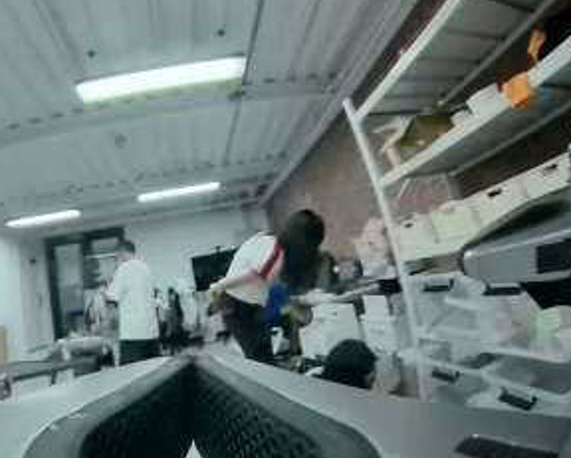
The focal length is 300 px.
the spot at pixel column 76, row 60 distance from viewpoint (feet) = 5.4
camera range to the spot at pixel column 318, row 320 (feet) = 8.8
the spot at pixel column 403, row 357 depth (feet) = 6.3
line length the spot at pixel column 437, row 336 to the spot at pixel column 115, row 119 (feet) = 9.4
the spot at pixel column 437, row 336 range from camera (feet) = 5.2
